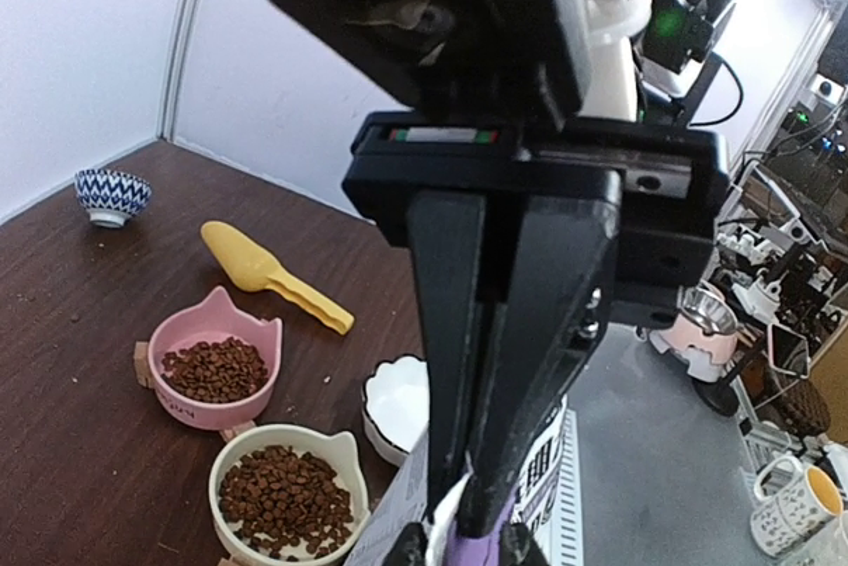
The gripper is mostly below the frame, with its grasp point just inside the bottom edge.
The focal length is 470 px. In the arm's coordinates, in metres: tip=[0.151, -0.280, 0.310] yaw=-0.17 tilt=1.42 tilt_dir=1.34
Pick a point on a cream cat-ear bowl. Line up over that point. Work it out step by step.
Cream cat-ear bowl: at (340, 454)
Where the gripper would land: (465, 545)
Offset right in the picture: about -0.021 m
Offset up in the picture: about 0.191 m
Picture right, in the arm's axes = (cos(yaw), sin(yaw)) = (cos(-0.17), sin(-0.17)) = (0.986, -0.169)
Picture up, in the arm's axes = (-sin(yaw), cos(yaw)) = (0.169, 0.986)
Move = offset right * picture right + offset up * picture up = -0.021 * (0.986, -0.169) + 0.191 * (0.169, 0.986) = (0.012, 0.192) m
Goal = tip + move = (0.151, -0.280) + (0.012, 0.192) = (0.163, -0.088) m
Length of the move = sqrt(0.012^2 + 0.192^2) = 0.192 m
Lined up already (within 0.02 m)? 0.192 >= 0.02, so no
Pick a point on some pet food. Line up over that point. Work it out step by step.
Pet food: at (288, 499)
Where the gripper would land: (465, 545)
Offset right in the picture: about -0.052 m
Offset up in the picture: about 0.139 m
Picture right, in the arm's axes = (cos(yaw), sin(yaw)) = (cos(-0.17), sin(-0.17)) = (0.986, -0.169)
Picture up, in the arm's axes = (-sin(yaw), cos(yaw)) = (0.169, 0.986)
Move = offset right * picture right + offset up * picture up = -0.052 * (0.986, -0.169) + 0.139 * (0.169, 0.986) = (-0.028, 0.146) m
Goal = tip + move = (0.151, -0.280) + (-0.028, 0.146) = (0.123, -0.134) m
Length of the move = sqrt((-0.028)^2 + 0.146^2) = 0.149 m
Lined up already (within 0.02 m)? 0.149 >= 0.02, so no
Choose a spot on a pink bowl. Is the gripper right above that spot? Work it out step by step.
Pink bowl: at (250, 330)
Where the gripper would land: (465, 545)
Offset right in the picture: about -0.140 m
Offset up in the picture: about 0.304 m
Picture right, in the arm's axes = (cos(yaw), sin(yaw)) = (cos(-0.17), sin(-0.17)) = (0.986, -0.169)
Picture up, in the arm's axes = (-sin(yaw), cos(yaw)) = (0.169, 0.986)
Move = offset right * picture right + offset up * picture up = -0.140 * (0.986, -0.169) + 0.304 * (0.169, 0.986) = (-0.087, 0.323) m
Goal = tip + move = (0.151, -0.280) + (-0.087, 0.323) = (0.064, 0.043) m
Length of the move = sqrt((-0.087)^2 + 0.323^2) = 0.335 m
Lined up (within 0.02 m)? 0.335 >= 0.02, so no
